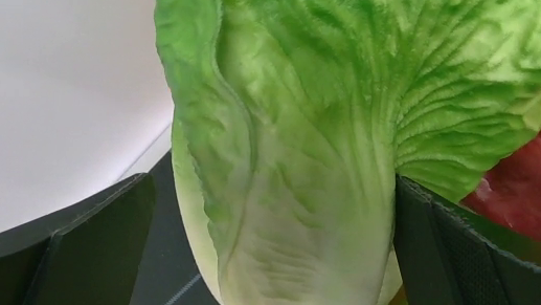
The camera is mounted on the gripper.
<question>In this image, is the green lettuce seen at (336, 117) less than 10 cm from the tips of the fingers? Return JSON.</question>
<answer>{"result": true}</answer>
